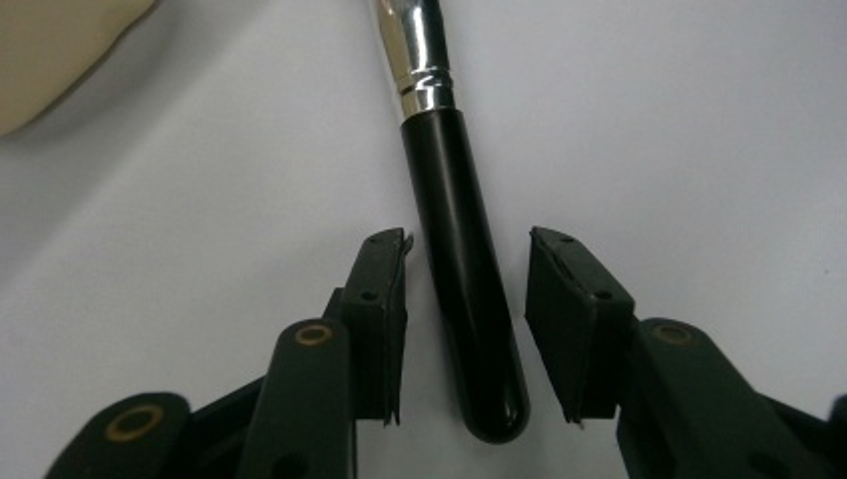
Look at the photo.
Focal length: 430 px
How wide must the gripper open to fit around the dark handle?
0.013 m
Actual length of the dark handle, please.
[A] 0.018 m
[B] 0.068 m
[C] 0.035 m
[B]
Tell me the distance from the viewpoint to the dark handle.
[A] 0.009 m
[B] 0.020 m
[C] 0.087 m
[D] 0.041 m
[C]
